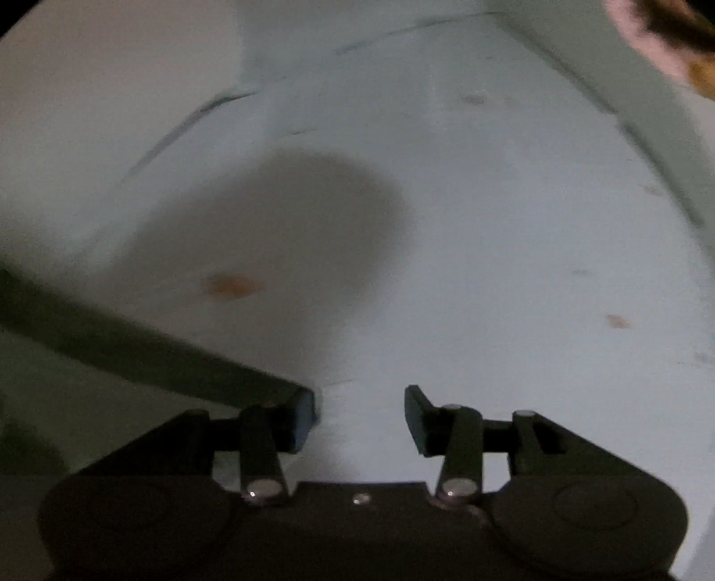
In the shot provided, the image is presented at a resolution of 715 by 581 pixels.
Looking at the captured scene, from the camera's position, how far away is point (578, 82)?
0.696 m

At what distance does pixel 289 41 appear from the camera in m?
0.581

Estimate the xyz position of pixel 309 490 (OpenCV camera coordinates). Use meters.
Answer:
(-0.010, 0.034, 0.055)

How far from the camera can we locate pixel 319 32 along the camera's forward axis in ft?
2.028

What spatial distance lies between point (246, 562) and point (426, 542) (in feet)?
0.092

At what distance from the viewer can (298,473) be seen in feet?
1.106

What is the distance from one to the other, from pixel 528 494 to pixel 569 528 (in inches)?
0.46

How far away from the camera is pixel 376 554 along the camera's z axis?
0.130 feet

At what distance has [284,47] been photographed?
0.581 m

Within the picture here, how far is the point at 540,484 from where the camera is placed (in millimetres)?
52

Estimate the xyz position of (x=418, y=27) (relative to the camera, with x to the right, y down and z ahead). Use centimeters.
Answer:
(16.4, -85.5, 73.2)

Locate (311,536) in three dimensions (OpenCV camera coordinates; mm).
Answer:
(-8, 36, 43)

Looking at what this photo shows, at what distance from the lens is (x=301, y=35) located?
59.0cm

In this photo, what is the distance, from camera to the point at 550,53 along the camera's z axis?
0.692 meters

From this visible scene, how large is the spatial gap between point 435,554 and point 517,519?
0.016 m
